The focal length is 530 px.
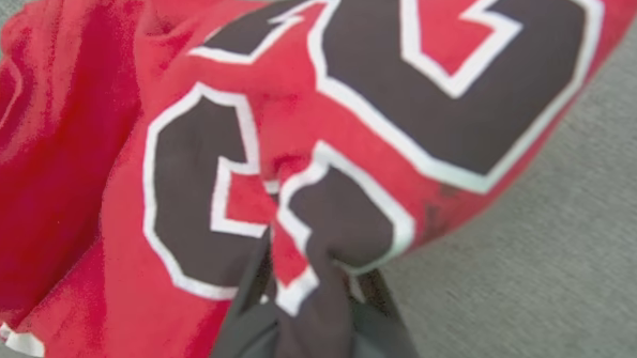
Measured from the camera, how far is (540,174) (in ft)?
0.667

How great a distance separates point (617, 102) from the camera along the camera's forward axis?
0.684ft

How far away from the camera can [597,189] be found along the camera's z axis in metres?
0.199

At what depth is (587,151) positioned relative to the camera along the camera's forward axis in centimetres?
20.4

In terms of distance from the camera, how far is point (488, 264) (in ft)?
0.643

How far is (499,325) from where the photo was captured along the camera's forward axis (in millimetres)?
190
